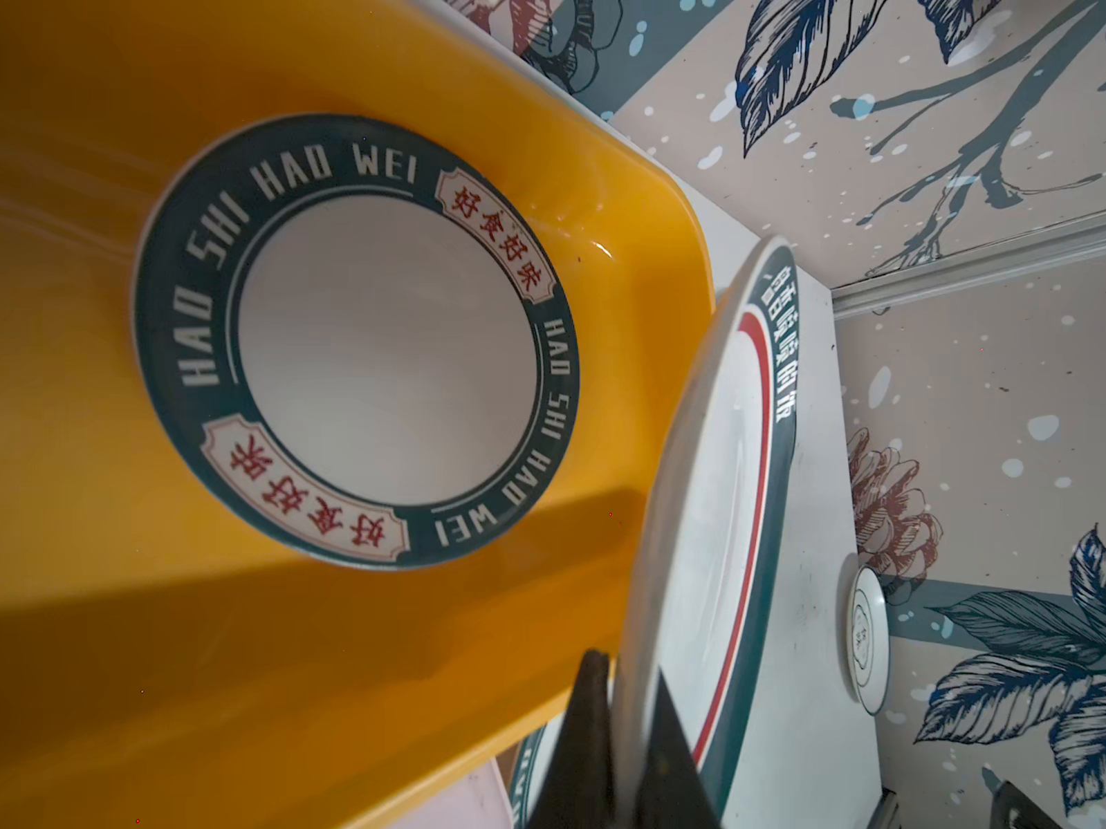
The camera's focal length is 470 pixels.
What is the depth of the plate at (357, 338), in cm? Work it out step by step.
True size ≈ 17.4 cm
Edges: (168, 435), (542, 248)
Apparent size = √((542 − 168)² + (435 − 248)²) = 418 px
Depth = focal length × true size / apparent size = 470 × 17.4 / 418 = 19.6 cm
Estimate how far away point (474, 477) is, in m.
0.216
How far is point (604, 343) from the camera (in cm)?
32.9
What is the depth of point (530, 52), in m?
0.323
